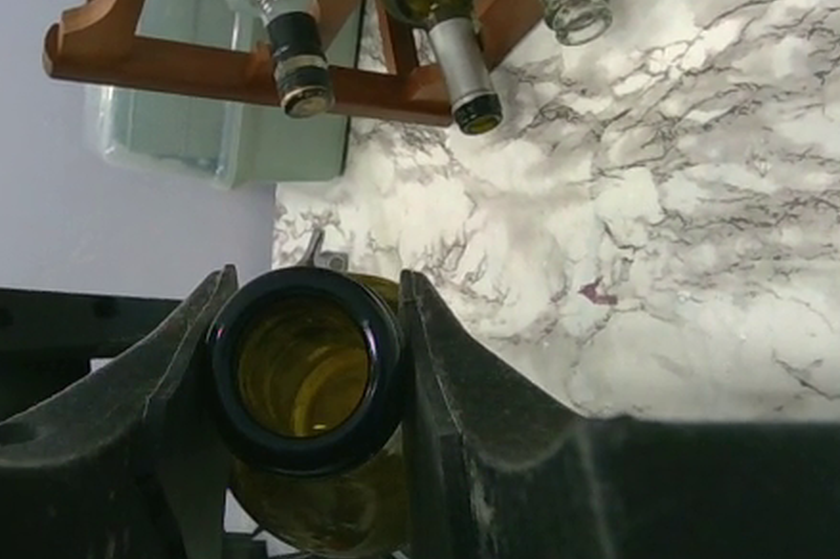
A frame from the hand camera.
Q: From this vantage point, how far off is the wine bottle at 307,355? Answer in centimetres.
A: 11.5 cm
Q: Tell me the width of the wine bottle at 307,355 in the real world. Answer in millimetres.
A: 20 mm
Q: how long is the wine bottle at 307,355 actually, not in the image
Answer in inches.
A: 1.7 in
